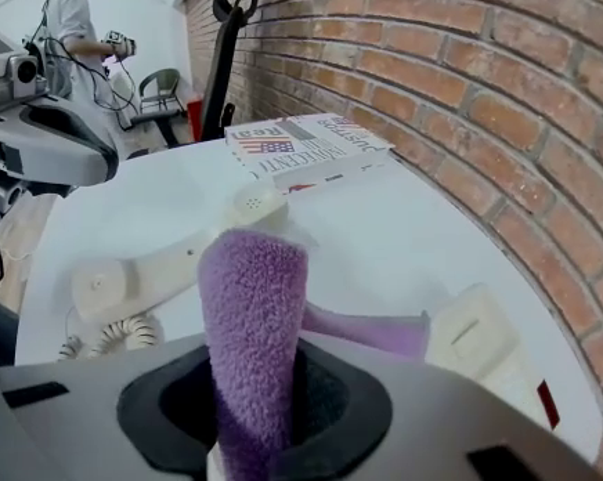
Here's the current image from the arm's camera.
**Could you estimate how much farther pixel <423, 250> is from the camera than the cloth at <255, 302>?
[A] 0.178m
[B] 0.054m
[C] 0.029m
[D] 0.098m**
A

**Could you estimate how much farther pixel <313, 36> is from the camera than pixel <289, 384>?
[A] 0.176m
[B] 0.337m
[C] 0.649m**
B

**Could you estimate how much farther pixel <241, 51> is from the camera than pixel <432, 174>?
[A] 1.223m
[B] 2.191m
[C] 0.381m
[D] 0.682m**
C

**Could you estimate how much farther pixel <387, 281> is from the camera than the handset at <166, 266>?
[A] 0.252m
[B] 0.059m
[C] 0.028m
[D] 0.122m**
B

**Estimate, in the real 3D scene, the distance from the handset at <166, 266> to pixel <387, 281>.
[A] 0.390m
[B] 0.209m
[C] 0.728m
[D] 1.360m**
B

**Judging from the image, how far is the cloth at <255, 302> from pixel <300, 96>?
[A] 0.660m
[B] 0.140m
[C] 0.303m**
A

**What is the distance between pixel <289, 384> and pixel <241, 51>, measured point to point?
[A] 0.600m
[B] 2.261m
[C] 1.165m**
C

